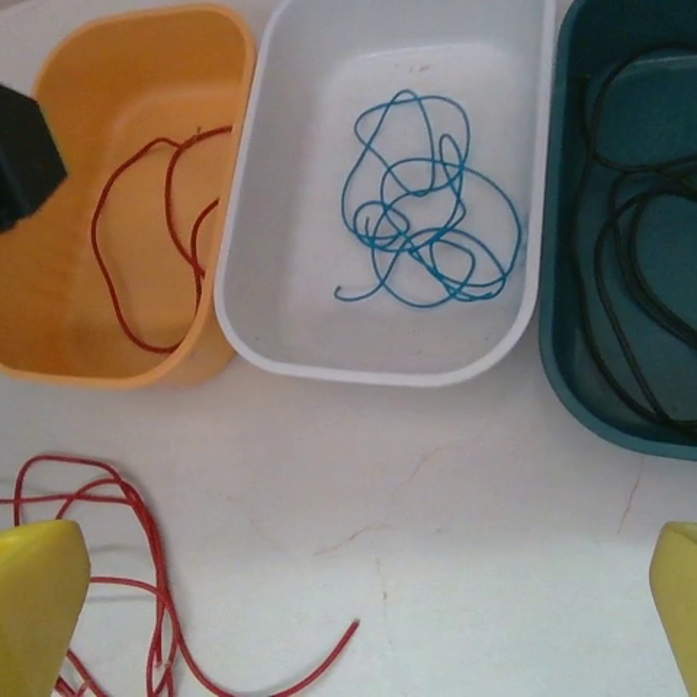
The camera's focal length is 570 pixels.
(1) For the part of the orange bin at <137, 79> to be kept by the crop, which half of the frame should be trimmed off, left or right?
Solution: right
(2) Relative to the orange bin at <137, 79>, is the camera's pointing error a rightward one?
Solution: yes
